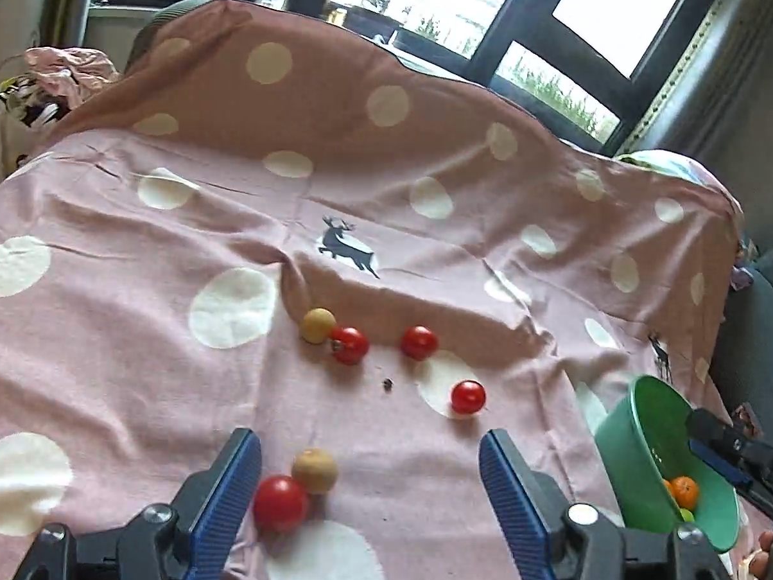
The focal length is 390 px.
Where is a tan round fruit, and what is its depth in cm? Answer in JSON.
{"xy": [314, 467], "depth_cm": 20.4}
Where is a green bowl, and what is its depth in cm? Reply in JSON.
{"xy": [642, 438], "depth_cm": 24.6}
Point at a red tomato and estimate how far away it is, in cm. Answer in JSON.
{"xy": [278, 505], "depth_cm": 18.0}
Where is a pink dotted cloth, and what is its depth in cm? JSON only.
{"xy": [83, 342], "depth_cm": 20.4}
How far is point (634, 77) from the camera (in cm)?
101.2
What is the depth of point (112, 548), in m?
0.06
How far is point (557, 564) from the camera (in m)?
0.07
